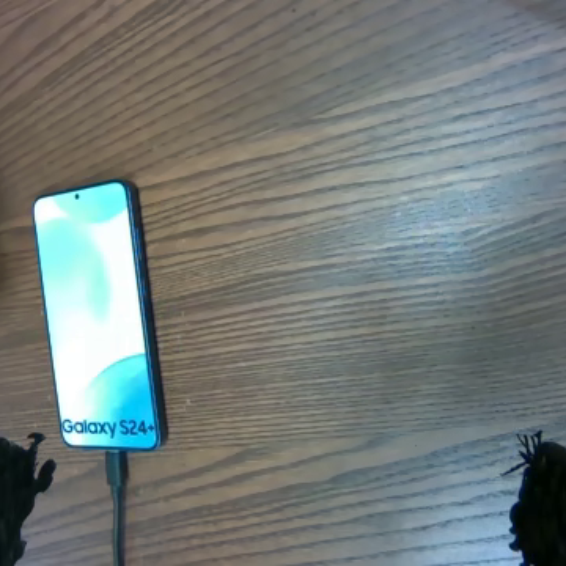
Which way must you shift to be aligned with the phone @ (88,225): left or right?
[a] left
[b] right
a
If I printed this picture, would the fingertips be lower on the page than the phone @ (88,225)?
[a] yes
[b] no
a
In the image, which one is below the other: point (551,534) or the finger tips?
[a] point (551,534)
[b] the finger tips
a
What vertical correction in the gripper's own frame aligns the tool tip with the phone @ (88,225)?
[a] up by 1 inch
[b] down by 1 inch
b
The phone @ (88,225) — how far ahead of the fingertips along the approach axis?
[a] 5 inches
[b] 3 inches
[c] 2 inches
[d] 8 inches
d
